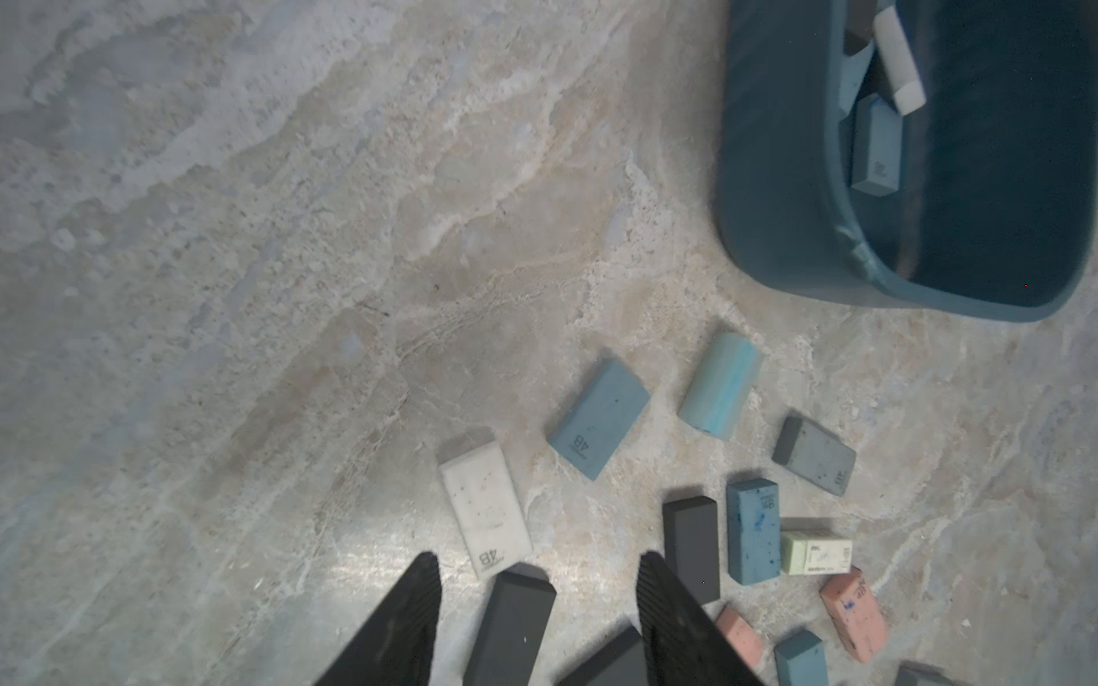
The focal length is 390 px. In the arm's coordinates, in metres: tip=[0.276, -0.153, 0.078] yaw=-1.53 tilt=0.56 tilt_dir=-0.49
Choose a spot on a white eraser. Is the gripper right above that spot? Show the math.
White eraser: pixel (474, 475)
Going straight down, the gripper lands at: (497, 488)
Offset right in the image ≈ -0.008 m
Offset up in the image ≈ 0.005 m
Image right, in the arm's axes = (cos(yaw), sin(yaw)) = (cos(-1.53), sin(-1.53)) = (0.041, -0.999)
Image up, in the arm's axes = (-sin(yaw), cos(yaw)) = (0.999, 0.041)
Move = offset right × image right + offset up × image up = -0.008 × (0.041, -0.999) + 0.005 × (0.999, 0.041) = (0.005, 0.008) m
Target = tip + move = (0.276, -0.153) + (0.005, 0.008) = (0.281, -0.145) m
Distance to move = √(0.005² + 0.008²) = 0.009 m
Lined up (within 0.02 m)? 0.009 < 0.02, so yes
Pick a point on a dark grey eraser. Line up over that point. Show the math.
Dark grey eraser: pixel (520, 601)
Going straight down, the gripper lands at: (497, 488)
Offset right in the image ≈ 0.010 m
Offset up in the image ≈ -0.044 m
Image right, in the arm's axes = (cos(yaw), sin(yaw)) = (cos(-1.53), sin(-1.53)) = (0.041, -0.999)
Image up, in the arm's axes = (-sin(yaw), cos(yaw)) = (0.999, 0.041)
Move = offset right × image right + offset up × image up = 0.010 × (0.041, -0.999) + (-0.044) × (0.999, 0.041) = (-0.044, -0.012) m
Target = tip + move = (0.276, -0.153) + (-0.044, -0.012) = (0.232, -0.165) m
Distance to move = √((-0.044)² + (-0.012)²) = 0.046 m
Lined up before the move (within 0.02 m)? 0.046 ≥ 0.02, so no
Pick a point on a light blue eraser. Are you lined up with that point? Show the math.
Light blue eraser: pixel (726, 373)
Going straight down, the gripper lands at: (497, 488)
Offset right in the image ≈ 0.106 m
Offset up in the image ≈ 0.040 m
Image right, in the arm's axes = (cos(yaw), sin(yaw)) = (cos(-1.53), sin(-1.53)) = (0.041, -0.999)
Image up, in the arm's axes = (-sin(yaw), cos(yaw)) = (0.999, 0.041)
Move = offset right × image right + offset up × image up = 0.106 × (0.041, -0.999) + 0.040 × (0.999, 0.041) = (0.044, -0.104) m
Target = tip + move = (0.276, -0.153) + (0.044, -0.104) = (0.320, -0.257) m
Distance to move = √(0.044² + (-0.104)²) = 0.113 m
Lined up (within 0.02 m)? 0.113 ≥ 0.02, so no
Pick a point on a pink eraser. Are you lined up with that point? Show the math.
Pink eraser: pixel (848, 596)
Going straight down, the gripper lands at: (497, 488)
Offset right in the image ≈ 0.191 m
Offset up in the image ≈ -0.076 m
Image right, in the arm's axes = (cos(yaw), sin(yaw)) = (cos(-1.53), sin(-1.53)) = (0.041, -0.999)
Image up, in the arm's axes = (-sin(yaw), cos(yaw)) = (0.999, 0.041)
Move = offset right × image right + offset up × image up = 0.191 × (0.041, -0.999) + (-0.076) × (0.999, 0.041) = (-0.068, -0.194) m
Target = tip + move = (0.276, -0.153) + (-0.068, -0.194) = (0.208, -0.347) m
Distance to move = √((-0.068)² + (-0.194)²) = 0.206 m
Lined up (within 0.02 m)? 0.206 ≥ 0.02, so no
